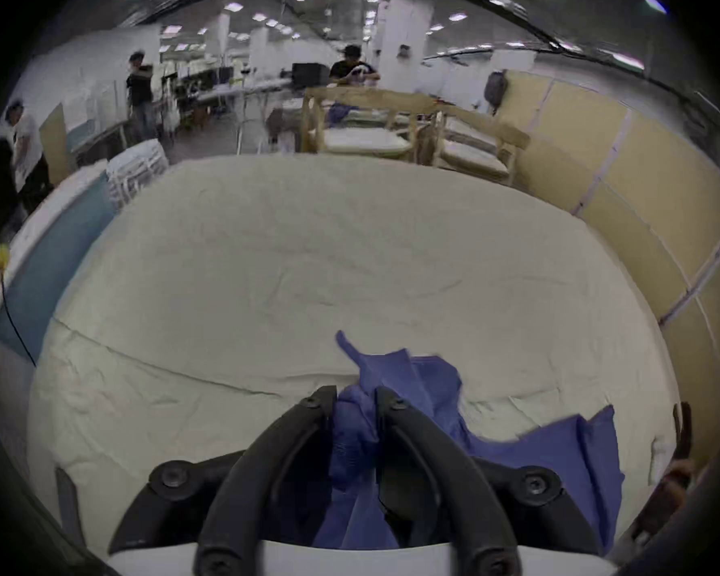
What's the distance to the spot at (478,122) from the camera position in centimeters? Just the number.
82.1
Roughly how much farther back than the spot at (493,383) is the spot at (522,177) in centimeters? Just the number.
144.8
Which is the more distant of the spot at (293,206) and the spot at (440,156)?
spot at (440,156)
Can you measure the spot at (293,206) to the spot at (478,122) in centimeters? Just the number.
100.6
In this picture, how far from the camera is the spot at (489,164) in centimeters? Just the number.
112.7
